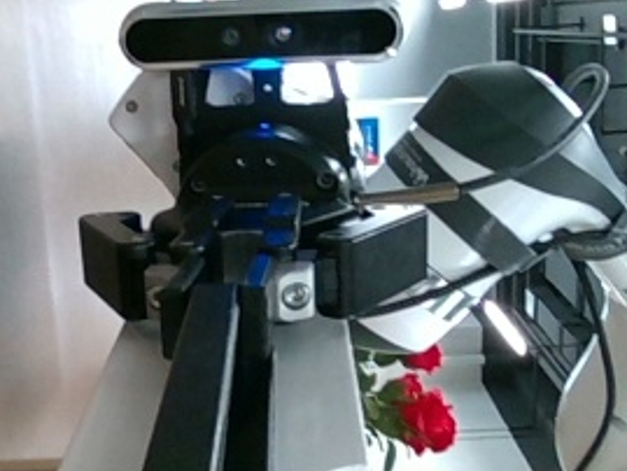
Operator: Tell me the distance from the viewpoint to the spot at (243,45).
Options: 4.2 inches | 13.4 inches | 7.5 inches
Robot: 13.4 inches
Operator: What depth would a depth sensor at the camera report for the spot at (131,264)?
Options: 5.5 inches | 25.8 inches | 55.7 inches | 11.9 inches
Robot: 11.9 inches
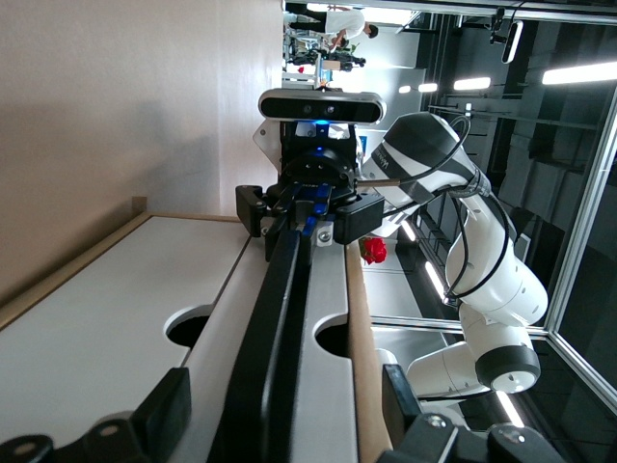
Operator: Tell me the distance from the viewpoint to the spot at (92,143).
Options: 11.2 inches | 20.9 inches
Robot: 11.2 inches
Operator: What depth would a depth sensor at the camera report for the spot at (132,97)?
Options: 13.4 inches | 24.5 inches
Robot: 13.4 inches
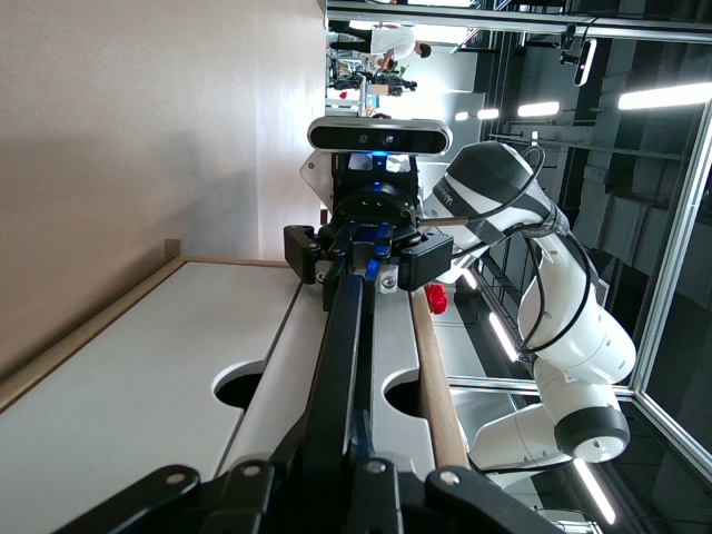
Operator: Tell me the distance from the viewpoint to the spot at (429,484).
Options: 10.6 inches | 4.2 inches | 16.8 inches | 6.7 inches
Robot: 4.2 inches
Operator: What depth would a depth sensor at the camera report for the spot at (142,474)?
Options: 3.3 inches | 6.3 inches
Robot: 6.3 inches
